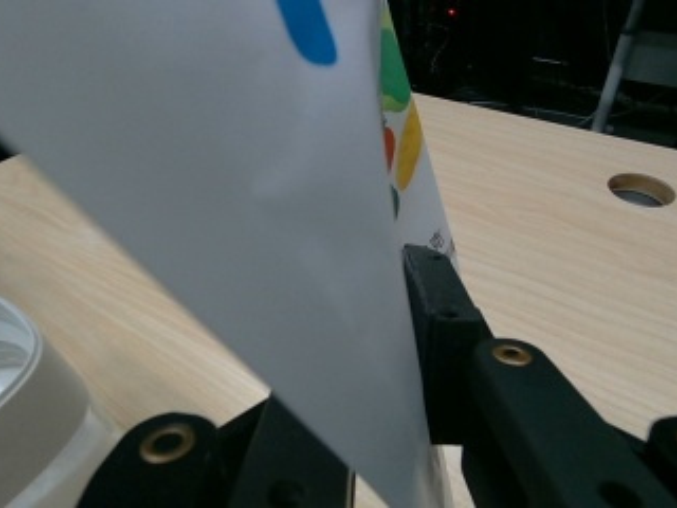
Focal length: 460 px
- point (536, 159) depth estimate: 413 millimeters
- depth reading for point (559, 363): 253 millimeters
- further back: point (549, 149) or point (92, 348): Point (549, 149)
